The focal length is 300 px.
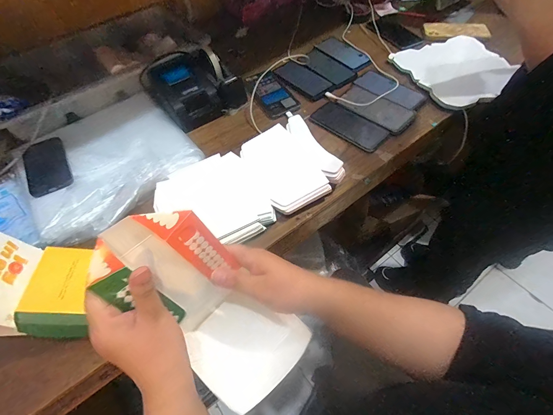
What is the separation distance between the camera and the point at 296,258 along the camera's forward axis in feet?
2.974

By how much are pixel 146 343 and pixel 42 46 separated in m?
0.802

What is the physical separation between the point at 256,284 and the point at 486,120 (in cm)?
66.0

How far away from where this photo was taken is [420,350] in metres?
0.323

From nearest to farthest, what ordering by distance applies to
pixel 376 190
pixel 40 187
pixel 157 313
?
1. pixel 157 313
2. pixel 40 187
3. pixel 376 190

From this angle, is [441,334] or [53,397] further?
[53,397]

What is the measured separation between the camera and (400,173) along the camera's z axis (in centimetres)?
93.0

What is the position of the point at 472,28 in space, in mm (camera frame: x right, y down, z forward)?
(505, -461, 764)

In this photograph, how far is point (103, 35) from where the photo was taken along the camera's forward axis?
2.531 feet

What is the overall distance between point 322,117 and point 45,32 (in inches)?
26.94

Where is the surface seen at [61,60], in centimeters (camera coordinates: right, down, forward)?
(-53.6, -36.7, 74.1)

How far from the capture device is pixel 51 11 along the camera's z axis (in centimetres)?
69.1

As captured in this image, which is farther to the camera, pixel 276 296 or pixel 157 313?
pixel 276 296

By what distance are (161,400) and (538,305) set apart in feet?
4.428

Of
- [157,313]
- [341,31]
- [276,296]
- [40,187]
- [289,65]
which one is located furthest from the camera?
[341,31]

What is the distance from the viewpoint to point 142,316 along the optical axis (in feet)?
0.843

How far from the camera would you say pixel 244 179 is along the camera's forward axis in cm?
54.9

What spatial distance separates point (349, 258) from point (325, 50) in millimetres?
623

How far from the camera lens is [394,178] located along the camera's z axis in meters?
0.954

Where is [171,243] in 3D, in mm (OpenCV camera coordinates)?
(-92, 32, 262)

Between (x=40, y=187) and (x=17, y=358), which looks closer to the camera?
(x=17, y=358)

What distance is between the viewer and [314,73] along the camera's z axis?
72.1 cm

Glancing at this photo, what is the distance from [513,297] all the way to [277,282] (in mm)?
1250
